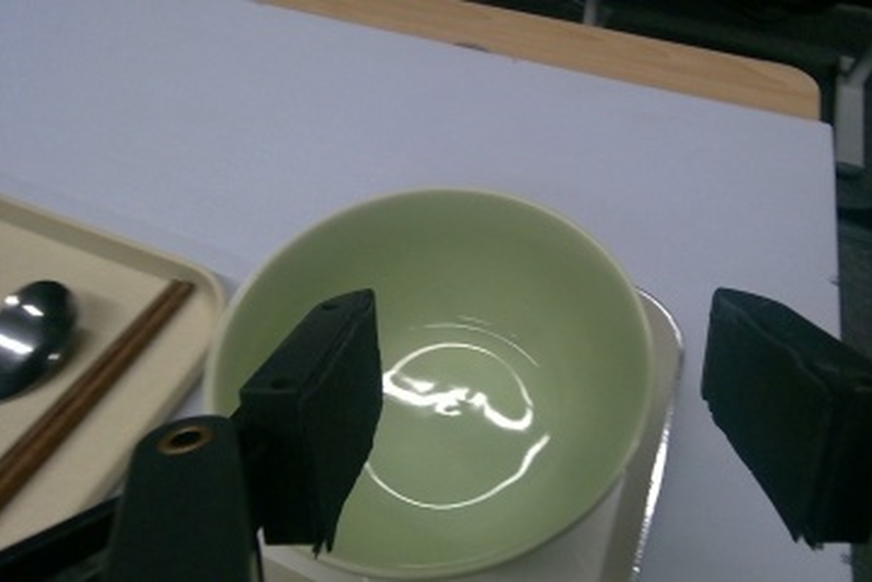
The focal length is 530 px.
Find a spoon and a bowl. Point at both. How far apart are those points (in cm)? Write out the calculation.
Spoon: at (30, 331), depth ~ 20.1 cm
Bowl: at (517, 345), depth ~ 20.2 cm
Offset across the image ~ 18.7 cm
Depth offset = 20.2 - 20.1 = 0.1 cm
Distance = sqrt(offset across the image**2 + depth offset**2) = sqrt(18.7**2 + 0.1**2) = 18.7 cm
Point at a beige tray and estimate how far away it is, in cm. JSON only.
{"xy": [37, 248], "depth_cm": 24.6}
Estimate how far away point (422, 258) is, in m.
0.194
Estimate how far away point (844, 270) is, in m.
1.106
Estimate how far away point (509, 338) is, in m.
0.203
